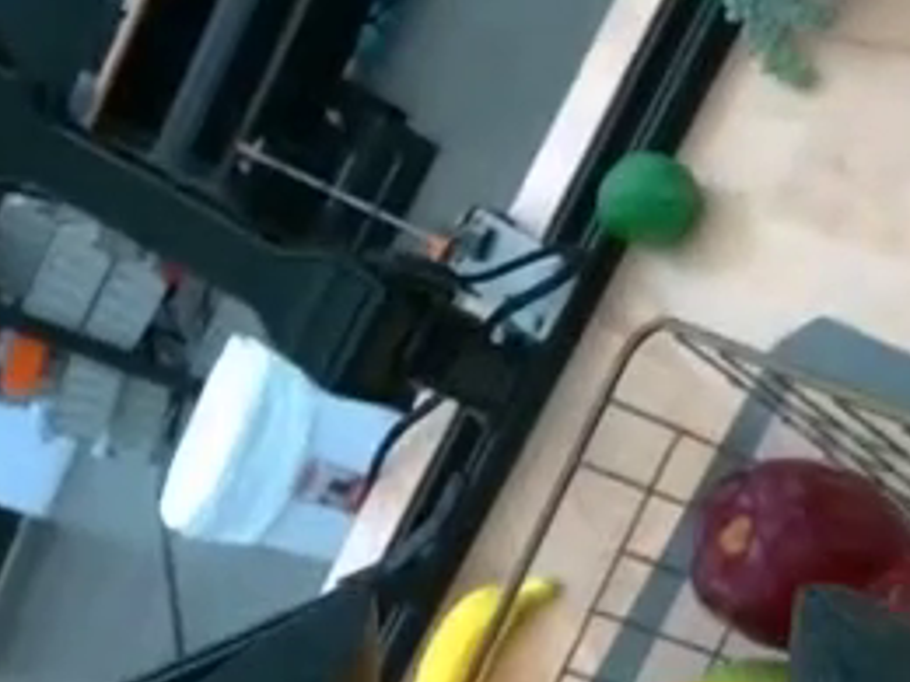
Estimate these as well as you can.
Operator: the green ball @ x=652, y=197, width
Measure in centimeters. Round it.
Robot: 5
